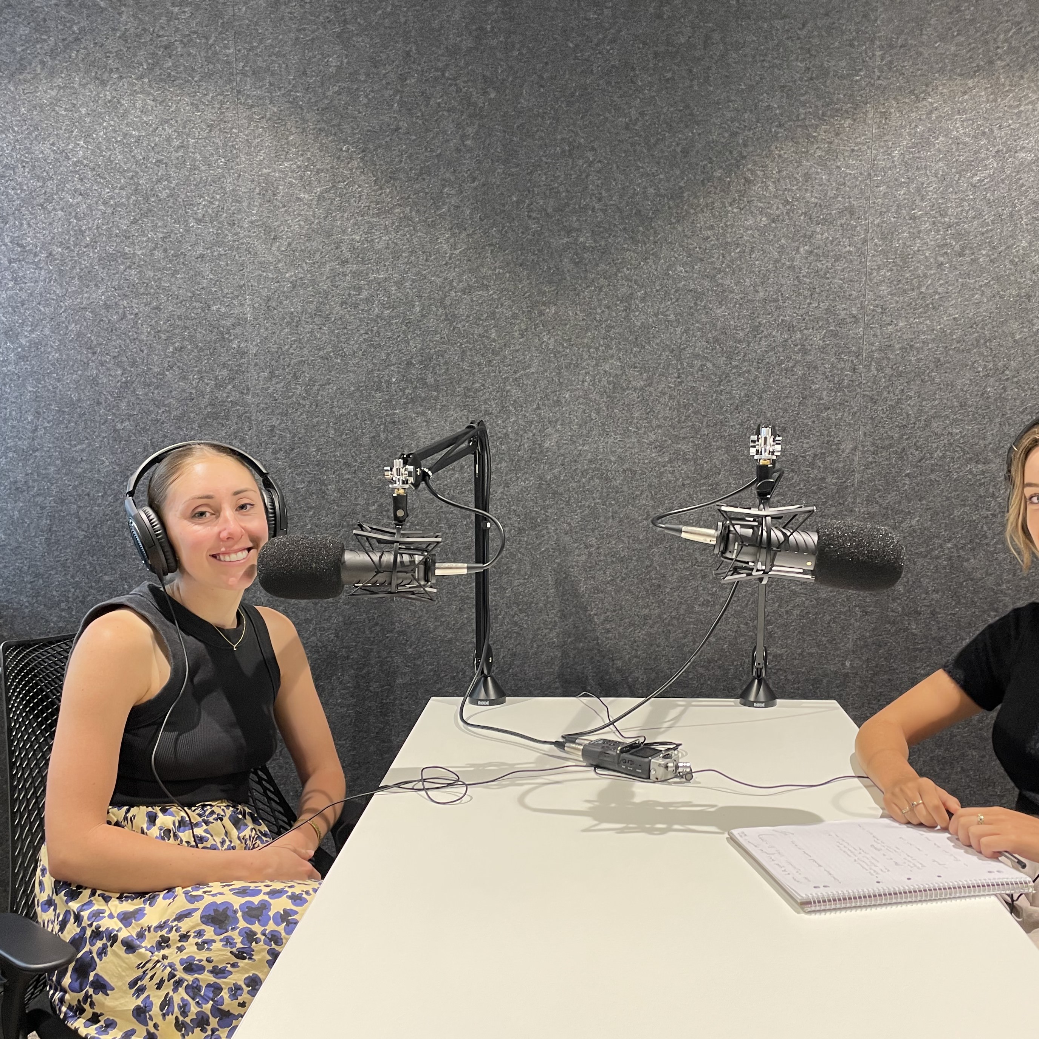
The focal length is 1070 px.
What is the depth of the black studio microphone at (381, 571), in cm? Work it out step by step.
Edge pixels: (256, 567), (480, 567)
Real size across the view ≈ 27.0 cm
Size in the image = 480 - 256 = 224 px
Distance from the camera = focal length × real size / size in the image = 1070 × 27.0 / 224 = 129.0 cm
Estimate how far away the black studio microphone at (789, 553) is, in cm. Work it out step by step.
Edge pixels: (665, 528), (892, 532)
Real size across the view ≈ 25.6 cm
Size in the image = √((892 - 665)² + (532 - 528)²) = 227 px
Distance from the camera = focal length × real size / size in the image = 1070 × 25.6 / 227 = 120.7 cm
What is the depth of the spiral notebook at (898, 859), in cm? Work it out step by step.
Edge pixels: (729, 832), (1031, 889)
Real size across the view ≈ 33.3 cm
Size in the image = √((1031 - 729)² + (889 - 832)²) = 307 px
Distance from the camera = focal length × real size / size in the image = 1070 × 33.3 / 307 = 116.1 cm
